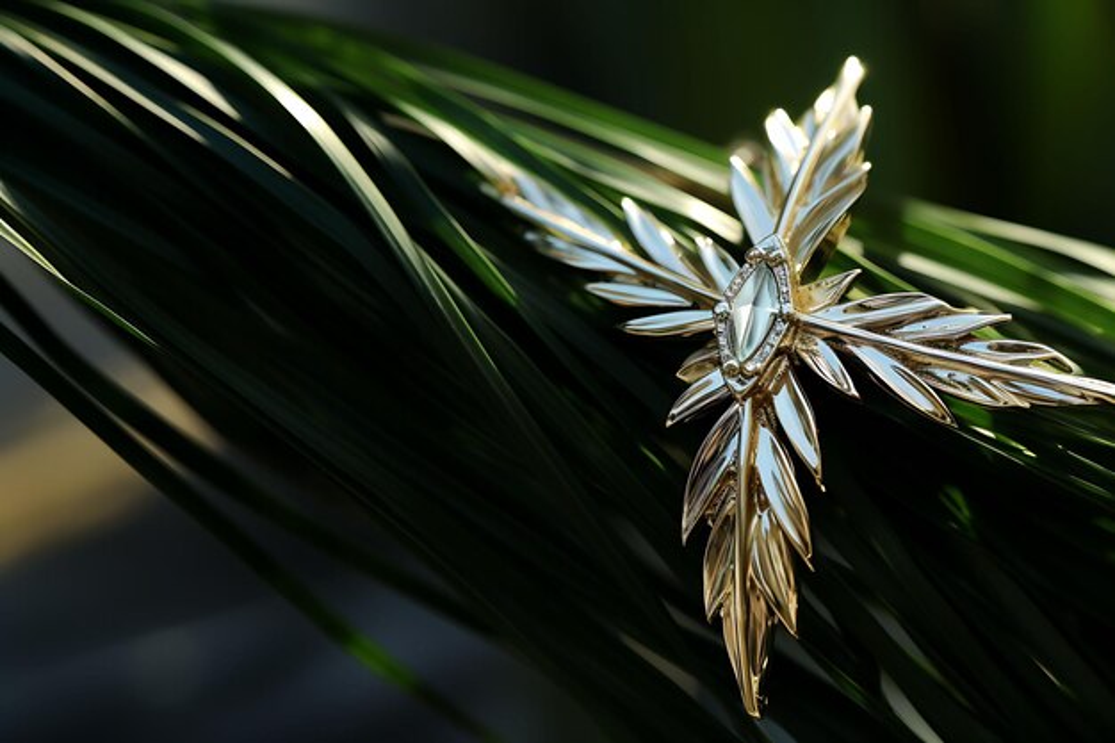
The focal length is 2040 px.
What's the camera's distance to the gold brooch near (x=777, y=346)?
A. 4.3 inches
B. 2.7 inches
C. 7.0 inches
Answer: C. 7.0 inches
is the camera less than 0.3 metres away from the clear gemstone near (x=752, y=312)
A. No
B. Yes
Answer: B. Yes
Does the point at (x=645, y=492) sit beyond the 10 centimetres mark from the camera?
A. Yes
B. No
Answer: A. Yes
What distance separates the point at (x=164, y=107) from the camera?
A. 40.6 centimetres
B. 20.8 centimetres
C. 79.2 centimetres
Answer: B. 20.8 centimetres
